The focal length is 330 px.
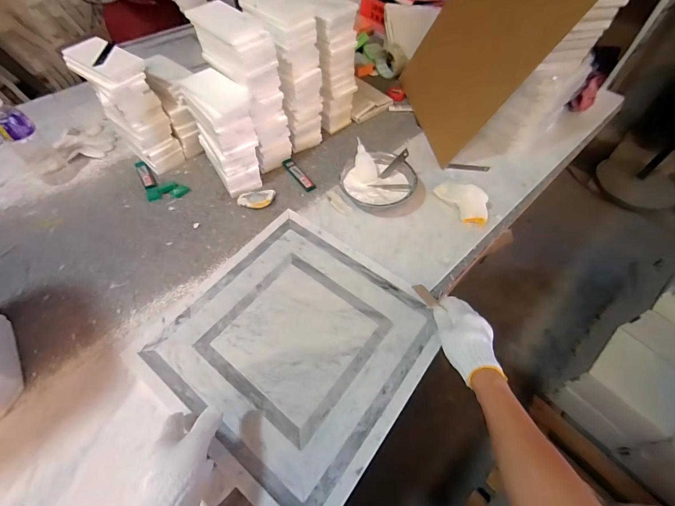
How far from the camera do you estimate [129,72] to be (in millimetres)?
635

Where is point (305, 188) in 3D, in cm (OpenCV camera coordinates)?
(-7.3, -14.9, 77.1)

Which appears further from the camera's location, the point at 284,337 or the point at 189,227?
the point at 189,227

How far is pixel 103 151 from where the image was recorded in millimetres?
850

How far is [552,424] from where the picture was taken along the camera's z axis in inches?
46.51

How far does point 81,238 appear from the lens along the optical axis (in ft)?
2.292

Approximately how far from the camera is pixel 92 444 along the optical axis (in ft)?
1.547

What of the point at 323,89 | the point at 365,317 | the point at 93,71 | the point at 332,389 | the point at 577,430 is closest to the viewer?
the point at 332,389

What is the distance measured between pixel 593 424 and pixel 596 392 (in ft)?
0.425

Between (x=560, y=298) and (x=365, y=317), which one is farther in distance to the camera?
(x=560, y=298)

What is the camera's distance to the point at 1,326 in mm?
558

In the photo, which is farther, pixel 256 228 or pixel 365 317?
pixel 256 228

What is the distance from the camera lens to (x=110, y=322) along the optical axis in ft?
1.932

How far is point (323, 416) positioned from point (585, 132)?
967mm

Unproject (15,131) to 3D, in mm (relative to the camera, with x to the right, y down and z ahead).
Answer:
(-643, -243, 667)

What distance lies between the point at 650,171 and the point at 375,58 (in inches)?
76.95

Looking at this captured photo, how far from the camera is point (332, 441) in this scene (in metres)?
0.465

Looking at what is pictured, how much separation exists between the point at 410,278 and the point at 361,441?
0.289 m

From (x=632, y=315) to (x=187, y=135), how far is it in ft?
4.508

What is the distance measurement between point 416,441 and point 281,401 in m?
0.866

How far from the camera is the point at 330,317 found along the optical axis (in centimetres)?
57.5

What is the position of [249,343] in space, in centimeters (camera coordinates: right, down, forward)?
(-14.4, 14.8, 54.6)

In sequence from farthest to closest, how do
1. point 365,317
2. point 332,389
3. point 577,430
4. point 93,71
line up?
point 577,430 > point 93,71 > point 365,317 > point 332,389
